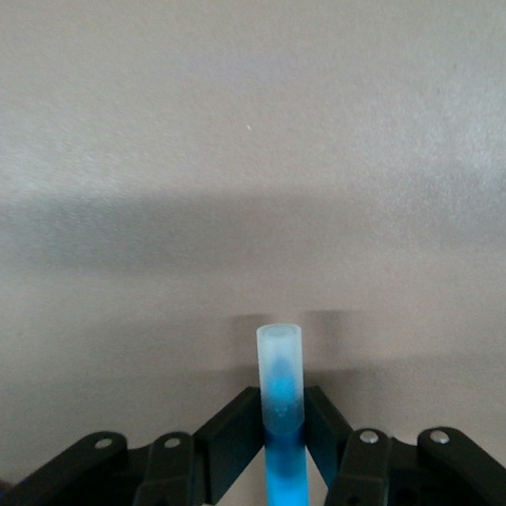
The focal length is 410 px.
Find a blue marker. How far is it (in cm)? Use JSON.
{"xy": [280, 443], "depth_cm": 13.8}
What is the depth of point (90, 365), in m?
0.169
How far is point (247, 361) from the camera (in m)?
0.168
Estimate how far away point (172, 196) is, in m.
0.158
